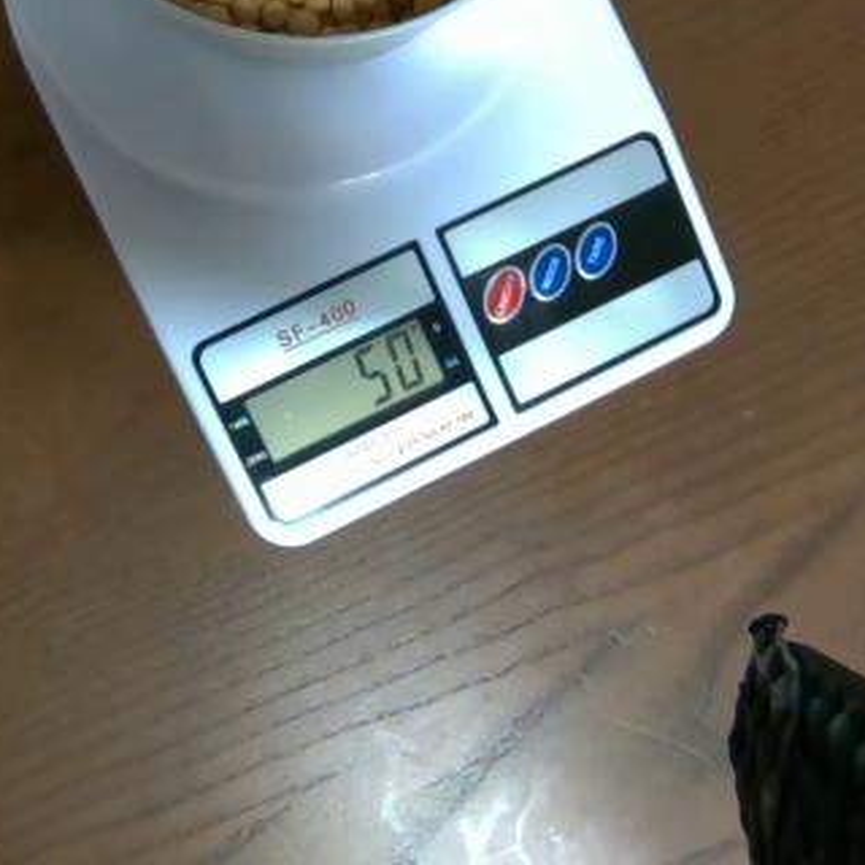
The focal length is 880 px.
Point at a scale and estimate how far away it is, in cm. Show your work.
Location: (409, 228)
Endpoints: (112, 239), (605, 0)
Apparent size = sqrt((605 - 112)^2 + (239 - 0)^2) = 548 px
True size: about 15.0 cm
Distance from the camera = focal length * true size / apparent size = 880 * 15.0 / 548 = 24.1 cm
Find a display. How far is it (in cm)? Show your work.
Location: (385, 368)
Endpoints: (260, 431), (430, 349)
Apparent size = sqrt((430 - 260)^2 + (431 - 349)^2) = 189 px
True size: about 5.1 cm
Distance from the camera = focal length * true size / apparent size = 880 * 5.1 / 189 = 23.7 cm
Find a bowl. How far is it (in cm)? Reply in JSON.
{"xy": [312, 52], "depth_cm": 18.7}
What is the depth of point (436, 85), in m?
0.221
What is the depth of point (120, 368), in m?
0.251
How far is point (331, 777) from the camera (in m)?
0.252
